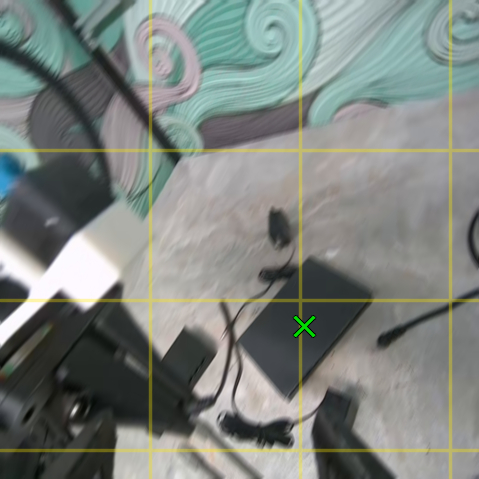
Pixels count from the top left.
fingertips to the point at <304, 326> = 12.2in
